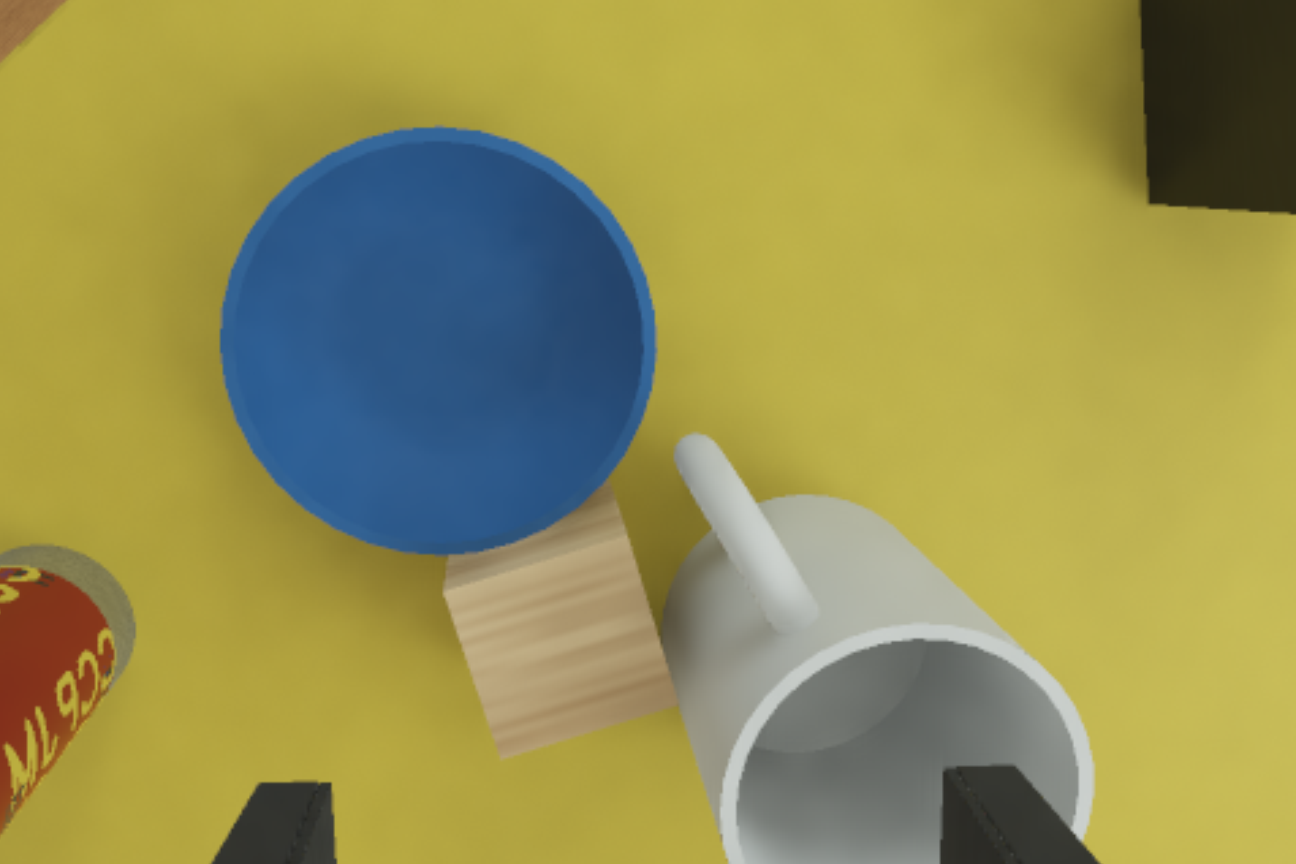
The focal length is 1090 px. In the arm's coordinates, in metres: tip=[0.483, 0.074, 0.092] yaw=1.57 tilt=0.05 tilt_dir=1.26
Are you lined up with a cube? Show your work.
Cube: pixel (558, 631)
Where the gripper would land: (600, 633)
Error right in the picture ≈ -0.009 m
Error up in the picture ≈ 0.001 m
Picture right, in the arm's axes = (cos(yaw), sin(yaw)) = (cos(1.57), sin(1.57)) = (0.001, 1.000)
Picture up, in the arm's axes = (-sin(yaw), cos(yaw)) = (-1.000, 0.001)
Move = error right × picture right + error up × picture up = -0.009 × (0.001, 1.000) + 0.001 × (-1.000, 0.001) = (-0.001, -0.009) m
Target = tip + move = (0.483, 0.074) + (-0.001, -0.009) = (0.482, 0.065) m
Length of the move = √((-0.001)² + (-0.009)²) = 0.009 m
Lined up (within 0.02 m)? 0.009 < 0.02, so yes
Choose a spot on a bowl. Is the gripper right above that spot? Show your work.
Bowl: pixel (438, 340)
Where the gripper would land: (600, 633)
Error right in the picture ≈ -0.035 m
Error up in the picture ≈ 0.060 m
Picture right, in the arm's axes = (cos(yaw), sin(yaw)) = (cos(1.57), sin(1.57)) = (0.001, 1.000)
Picture up, in the arm's axes = (-sin(yaw), cos(yaw)) = (-1.000, 0.001)
Move = error right × picture right + error up × picture up = -0.035 × (0.001, 1.000) + 0.060 × (-1.000, 0.001) = (-0.060, -0.035) m
Target = tip + move = (0.483, 0.074) + (-0.060, -0.035) = (0.423, 0.039) m
Length of the move = √((-0.060)² + (-0.035)²) = 0.069 m
Lined up (within 0.02 m)? 0.069 ≥ 0.02, so no
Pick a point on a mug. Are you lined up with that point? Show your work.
Mug: pixel (849, 724)
Where the gripper would land: (600, 633)
Error right in the picture ≈ 0.069 m
Error up in the picture ≈ -0.046 m
Picture right, in the arm's axes = (cos(yaw), sin(yaw)) = (cos(1.57), sin(1.57)) = (0.001, 1.000)
Picture up, in the arm's axes = (-sin(yaw), cos(yaw)) = (-1.000, 0.001)
Move = error right × picture right + error up × picture up = 0.069 × (0.001, 1.000) + (-0.046) × (-1.000, 0.001) = (0.046, 0.069) m
Target = tip + move = (0.483, 0.074) + (0.046, 0.069) = (0.529, 0.143) m
Length of the move = √(0.046² + 0.069²) = 0.083 m
Lined up (within 0.02 m)? 0.083 ≥ 0.02, so no
